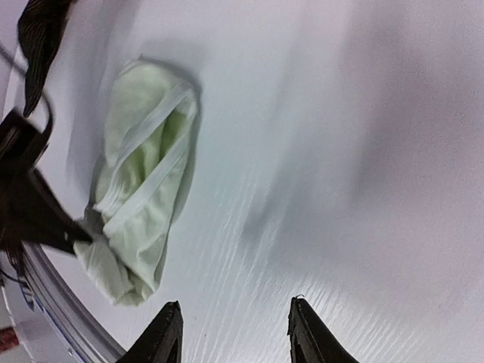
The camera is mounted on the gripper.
Suppose you stand behind the camera facing the same way. Which shoulder, left or right, is the black striped cloth at <41, 31> farther from?
(1) right
(2) left
Answer: (1) right
If a right-to-left scan line sweeps across the photo, does it pass the gripper before or after the mint underwear at <144, 197>?
(1) after
(2) before
Answer: (2) before
